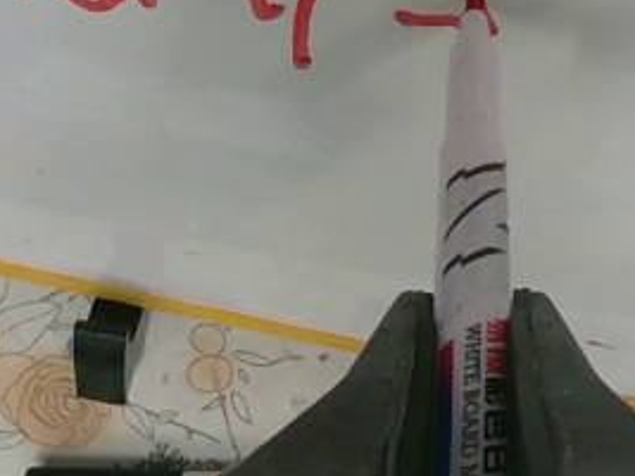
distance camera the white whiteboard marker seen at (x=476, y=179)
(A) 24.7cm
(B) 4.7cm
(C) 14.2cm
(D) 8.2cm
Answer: C
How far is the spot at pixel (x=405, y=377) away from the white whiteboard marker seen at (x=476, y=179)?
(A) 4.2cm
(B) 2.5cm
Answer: A
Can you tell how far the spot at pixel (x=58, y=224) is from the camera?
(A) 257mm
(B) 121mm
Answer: A
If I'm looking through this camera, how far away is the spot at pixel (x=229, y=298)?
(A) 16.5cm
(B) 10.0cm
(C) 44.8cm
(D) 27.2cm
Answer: D
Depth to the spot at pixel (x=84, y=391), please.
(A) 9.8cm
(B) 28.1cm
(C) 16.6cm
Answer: B
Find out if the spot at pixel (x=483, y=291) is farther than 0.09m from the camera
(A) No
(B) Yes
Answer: B
